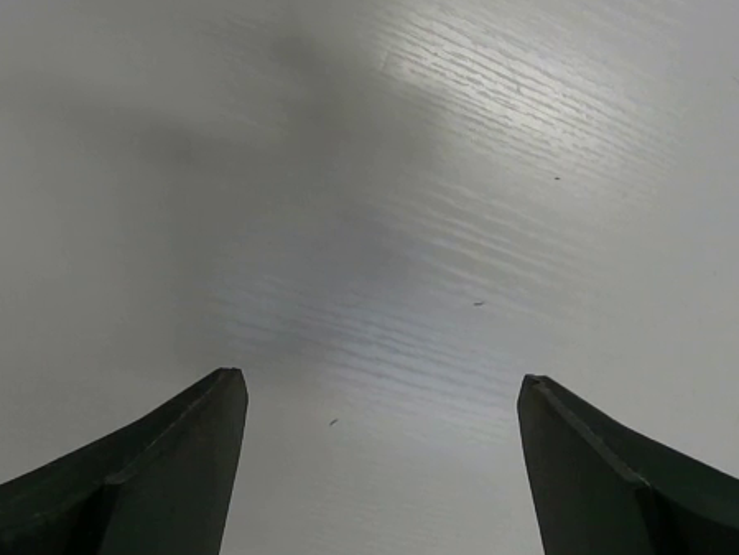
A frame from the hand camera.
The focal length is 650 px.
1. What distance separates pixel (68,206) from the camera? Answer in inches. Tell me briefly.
The camera sees pixel (68,206) at a depth of 7.9 inches.
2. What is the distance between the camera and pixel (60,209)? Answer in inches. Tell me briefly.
The distance from the camera to pixel (60,209) is 7.9 inches.
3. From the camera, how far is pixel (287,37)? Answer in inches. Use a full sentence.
Seen from the camera, pixel (287,37) lies at a depth of 7.3 inches.
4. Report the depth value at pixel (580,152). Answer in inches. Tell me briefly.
The depth of pixel (580,152) is 7.9 inches.
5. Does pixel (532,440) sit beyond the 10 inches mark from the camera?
no
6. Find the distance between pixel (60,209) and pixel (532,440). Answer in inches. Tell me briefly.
Going straight from pixel (60,209) to pixel (532,440) covers 6.1 inches.
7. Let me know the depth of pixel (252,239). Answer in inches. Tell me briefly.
The picture puts pixel (252,239) at a depth of 8.1 inches.
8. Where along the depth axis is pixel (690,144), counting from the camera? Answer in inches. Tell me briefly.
From the lens, pixel (690,144) is about 7.9 inches away.
